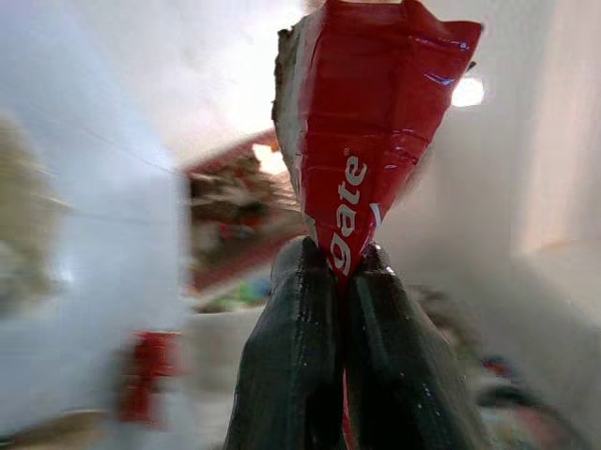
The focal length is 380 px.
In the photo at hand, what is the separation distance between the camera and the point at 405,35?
75mm

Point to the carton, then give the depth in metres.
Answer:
(362,141), 0.078 metres

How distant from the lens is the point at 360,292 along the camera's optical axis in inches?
2.72

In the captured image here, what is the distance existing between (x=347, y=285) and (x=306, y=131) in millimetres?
34

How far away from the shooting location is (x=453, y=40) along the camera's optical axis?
0.249ft

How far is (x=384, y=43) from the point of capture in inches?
3.04

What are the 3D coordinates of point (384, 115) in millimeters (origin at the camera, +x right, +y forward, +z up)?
(17, 77, 22)

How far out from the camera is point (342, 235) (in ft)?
0.255

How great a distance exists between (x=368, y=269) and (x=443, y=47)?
0.047 metres

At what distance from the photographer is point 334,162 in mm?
79

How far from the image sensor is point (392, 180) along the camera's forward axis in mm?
78

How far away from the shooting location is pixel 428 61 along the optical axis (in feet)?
0.249

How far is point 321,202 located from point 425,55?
3.6 cm

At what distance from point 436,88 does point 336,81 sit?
2.1 centimetres

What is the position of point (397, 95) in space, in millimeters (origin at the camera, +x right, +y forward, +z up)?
(19, 76, 26)
